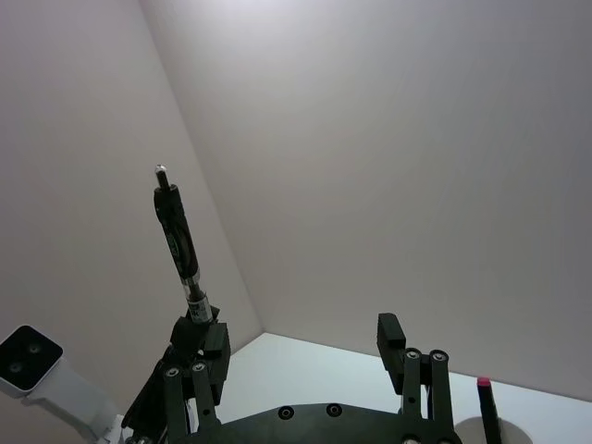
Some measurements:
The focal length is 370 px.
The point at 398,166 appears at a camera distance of 0.57 m.
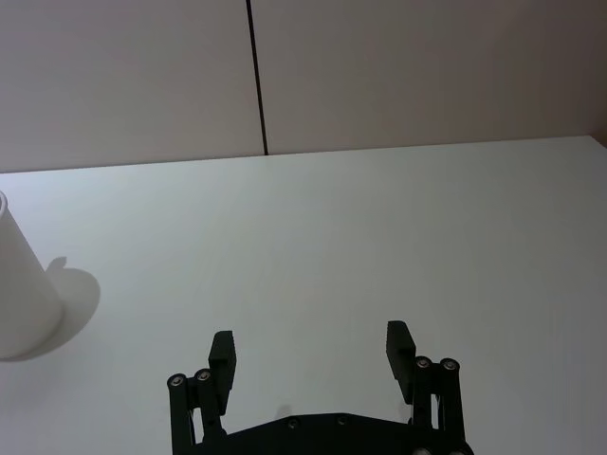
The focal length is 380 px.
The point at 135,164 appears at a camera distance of 0.47 m.
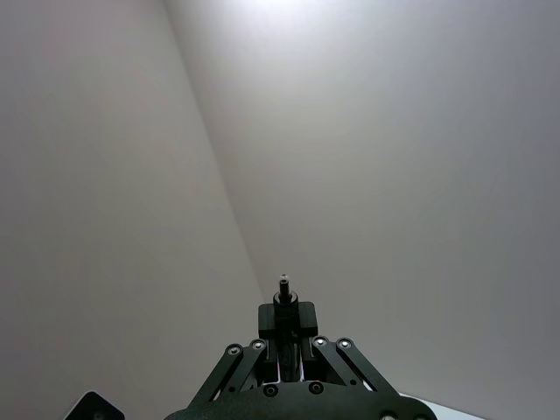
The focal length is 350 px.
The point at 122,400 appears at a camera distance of 0.63 m.
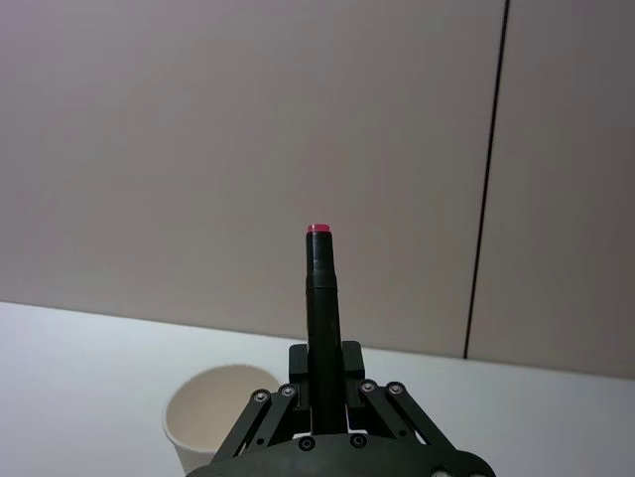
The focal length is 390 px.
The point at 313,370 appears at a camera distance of 0.15 m.
